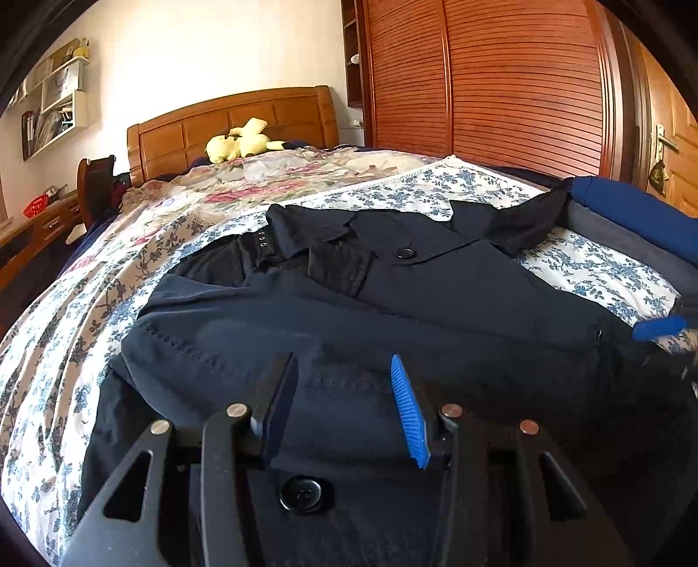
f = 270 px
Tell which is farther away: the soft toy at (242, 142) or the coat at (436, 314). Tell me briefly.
The soft toy is the more distant one.
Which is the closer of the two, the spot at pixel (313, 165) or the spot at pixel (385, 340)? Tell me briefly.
The spot at pixel (385, 340) is nearer the lens.
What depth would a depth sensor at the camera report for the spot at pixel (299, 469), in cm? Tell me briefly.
Looks like 11.8 centimetres.
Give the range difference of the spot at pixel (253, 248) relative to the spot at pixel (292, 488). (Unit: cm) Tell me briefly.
Roughly 25.5 centimetres.
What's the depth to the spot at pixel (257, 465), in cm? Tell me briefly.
6.4 centimetres or so.
